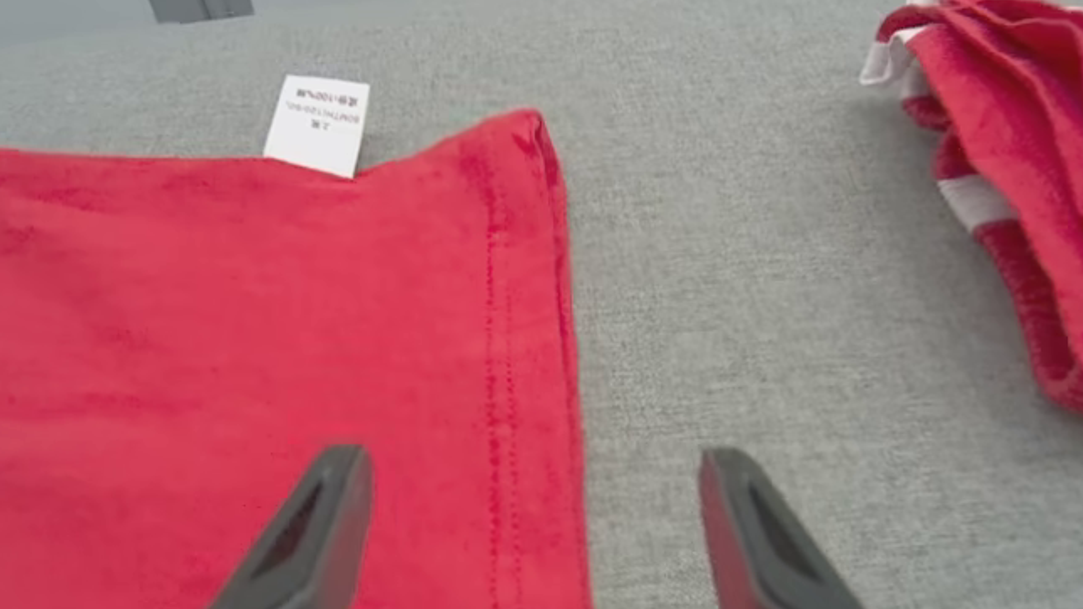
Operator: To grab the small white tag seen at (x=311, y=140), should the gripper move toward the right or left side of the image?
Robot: left
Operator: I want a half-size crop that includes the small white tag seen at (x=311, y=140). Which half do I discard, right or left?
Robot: right
